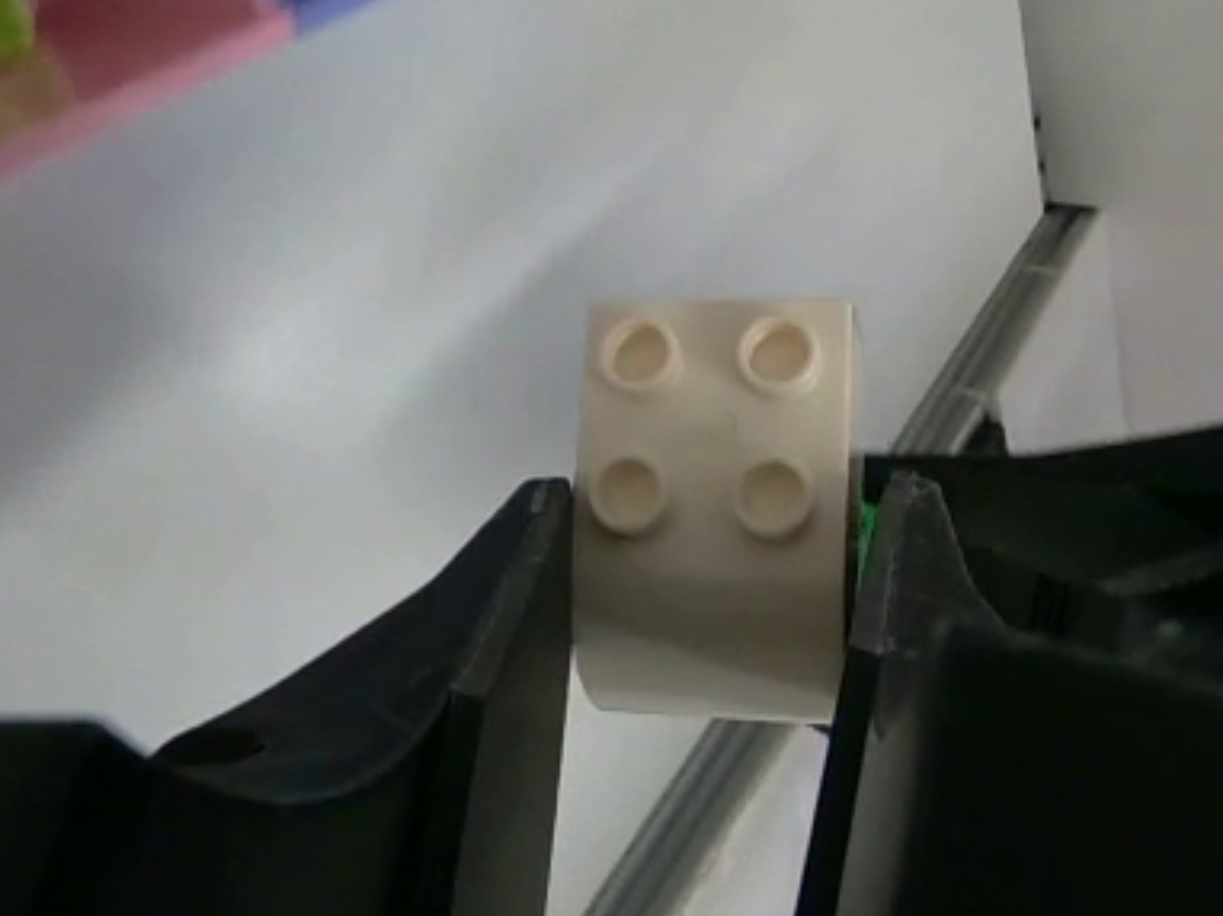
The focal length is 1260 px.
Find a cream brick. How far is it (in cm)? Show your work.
Pixel: (718, 449)
Opposite edges: (701, 715), (721, 302)
Size in pixels = √((721 − 701)² + (715 − 302)²) = 413 px
True size ≈ 4.8 cm
Distance = focal length × true size ÷ size in pixels = 1260 × 4.8 ÷ 413 = 14.6 cm
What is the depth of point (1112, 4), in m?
0.70
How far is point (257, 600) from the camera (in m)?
0.31
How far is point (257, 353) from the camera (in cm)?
30.2
